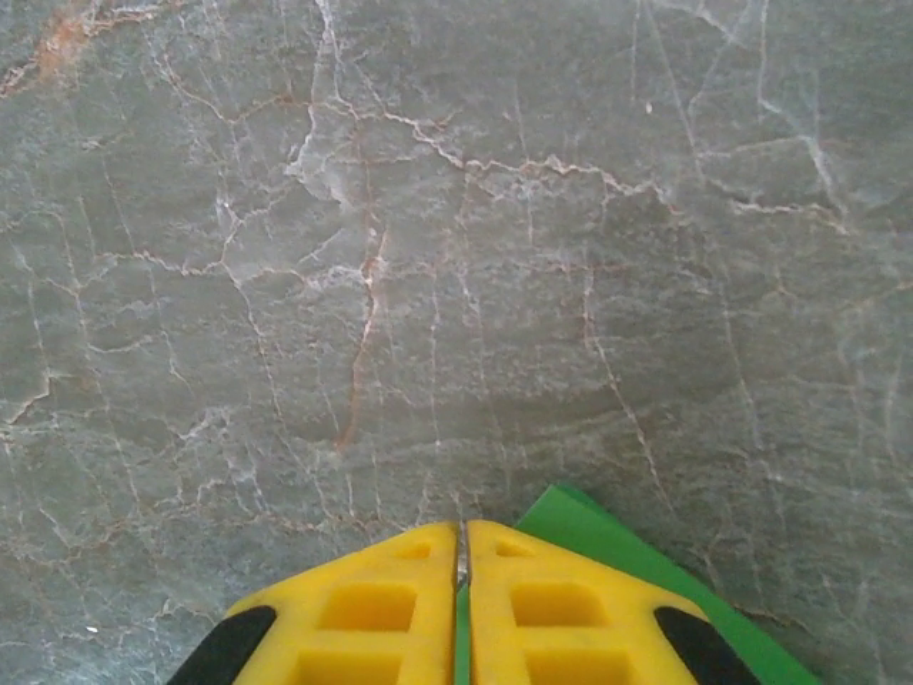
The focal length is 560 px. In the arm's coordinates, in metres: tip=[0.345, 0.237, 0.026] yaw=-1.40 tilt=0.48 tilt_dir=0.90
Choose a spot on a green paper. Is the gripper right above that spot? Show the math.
Green paper: pixel (565, 520)
Spot straight below the gripper: (478, 528)
Gap right in the picture ≈ 0.016 m
Gap up in the picture ≈ 0.005 m
Picture right, in the arm's axes = (cos(yaw), sin(yaw)) = (cos(-1.40), sin(-1.40)) = (0.170, -0.985)
Picture up, in the arm's axes = (-sin(yaw), cos(yaw)) = (0.985, 0.170)
Move = gap right · picture right + gap up · picture up = 0.016 · (0.170, -0.985) + 0.005 · (0.985, 0.170) = (0.008, -0.015) m
New position = tip + move = (0.345, 0.237) + (0.008, -0.015) = (0.353, 0.222) m
Length of the move = √(0.008² + (-0.015)²) = 0.017 m
Lined up (within 0.02 m)? 0.017 < 0.02, so yes
